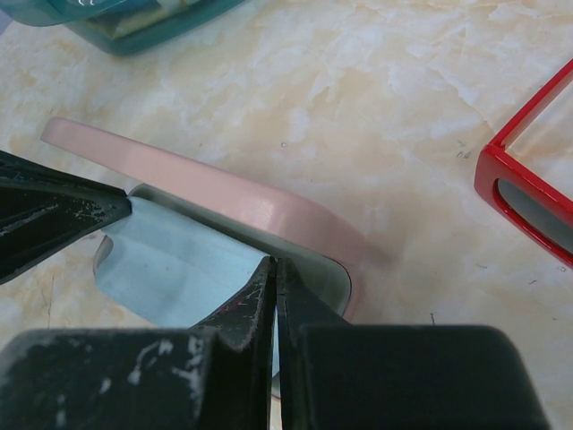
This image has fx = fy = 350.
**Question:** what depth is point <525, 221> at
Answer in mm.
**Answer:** The camera sees point <525, 221> at a depth of 149 millimeters.

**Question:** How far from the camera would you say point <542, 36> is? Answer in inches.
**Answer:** In camera coordinates, point <542, 36> has a depth of 7 inches.

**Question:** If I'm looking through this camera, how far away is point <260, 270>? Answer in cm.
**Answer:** The range from the camera to point <260, 270> is 13 centimeters.

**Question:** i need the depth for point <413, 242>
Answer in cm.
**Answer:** In this image, the depth of point <413, 242> is roughly 17 centimeters.

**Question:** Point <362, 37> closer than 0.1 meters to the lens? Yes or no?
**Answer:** No.

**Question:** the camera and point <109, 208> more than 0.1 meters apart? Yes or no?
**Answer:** Yes.

